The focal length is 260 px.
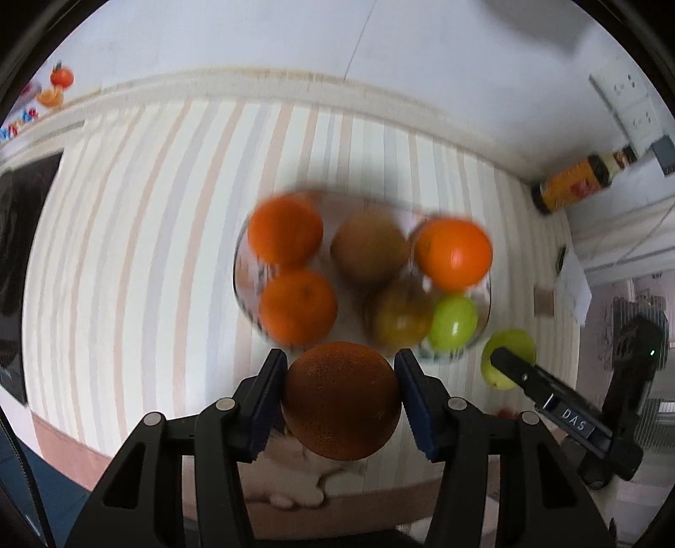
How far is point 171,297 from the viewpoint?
0.699ft

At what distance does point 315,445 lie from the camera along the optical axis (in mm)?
91

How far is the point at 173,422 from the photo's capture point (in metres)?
0.065

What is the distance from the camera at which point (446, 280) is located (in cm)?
22.0

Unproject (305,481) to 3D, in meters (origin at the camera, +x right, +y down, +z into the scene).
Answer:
(-0.036, 0.205, 0.214)

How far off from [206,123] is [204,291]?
211 millimetres

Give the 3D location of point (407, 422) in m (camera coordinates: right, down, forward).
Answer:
(0.075, 0.150, 0.250)

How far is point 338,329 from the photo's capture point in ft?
0.782

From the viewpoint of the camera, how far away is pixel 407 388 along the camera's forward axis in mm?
93

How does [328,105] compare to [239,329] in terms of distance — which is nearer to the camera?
[239,329]

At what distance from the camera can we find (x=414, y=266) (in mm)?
267

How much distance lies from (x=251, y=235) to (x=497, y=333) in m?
0.228

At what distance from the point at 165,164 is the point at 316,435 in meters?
0.310

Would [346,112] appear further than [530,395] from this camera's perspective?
Yes

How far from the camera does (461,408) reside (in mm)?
71

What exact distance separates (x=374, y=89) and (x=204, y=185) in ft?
0.777

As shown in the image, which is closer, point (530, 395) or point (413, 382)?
point (413, 382)

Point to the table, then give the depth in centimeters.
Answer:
(126, 252), 20.4 centimeters
